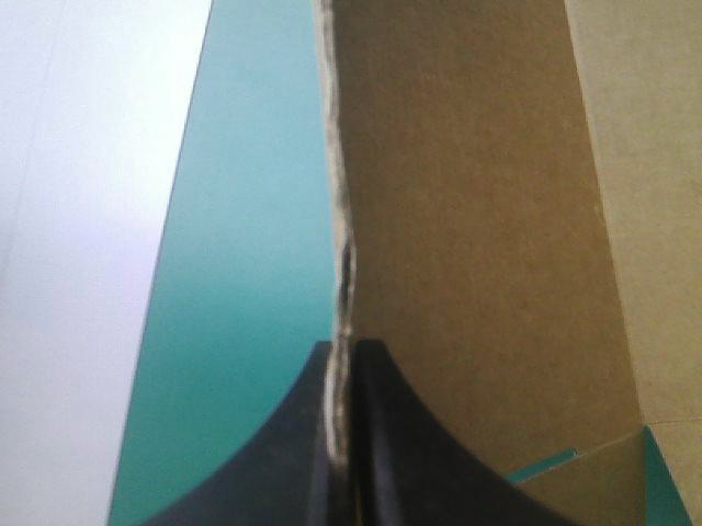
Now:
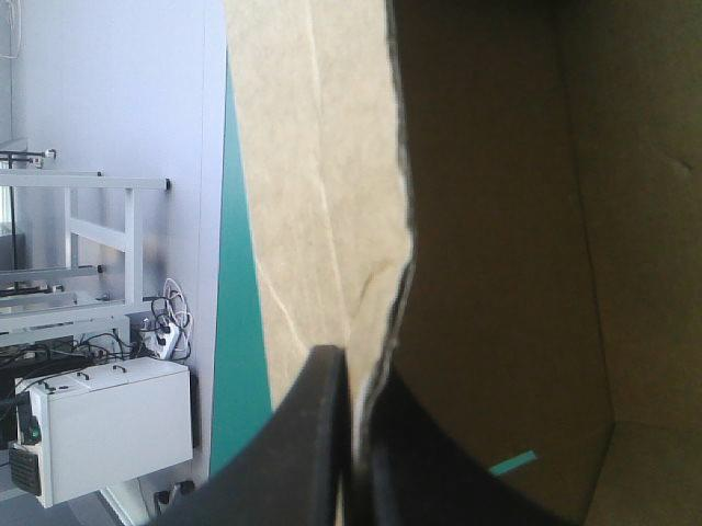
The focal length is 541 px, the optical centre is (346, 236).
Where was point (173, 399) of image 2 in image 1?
out of view
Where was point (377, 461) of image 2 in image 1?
on the gripper
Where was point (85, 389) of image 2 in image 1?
out of view
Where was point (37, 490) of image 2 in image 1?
out of view
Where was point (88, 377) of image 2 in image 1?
out of view
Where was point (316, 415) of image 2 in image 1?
on the gripper
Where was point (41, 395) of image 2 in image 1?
out of view
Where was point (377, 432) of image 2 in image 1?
on the gripper
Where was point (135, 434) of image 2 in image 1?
out of view
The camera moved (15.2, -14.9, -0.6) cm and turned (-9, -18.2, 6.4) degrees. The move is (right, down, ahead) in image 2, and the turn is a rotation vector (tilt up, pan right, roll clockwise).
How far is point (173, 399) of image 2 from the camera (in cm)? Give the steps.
Match in image 1: out of view, so can't triangulate
Depth by eye ≈ 283.2 cm
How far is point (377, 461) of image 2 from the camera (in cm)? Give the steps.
Match in image 1: it moves with the camera, so can't triangulate
Depth by eye ≈ 7.3 cm
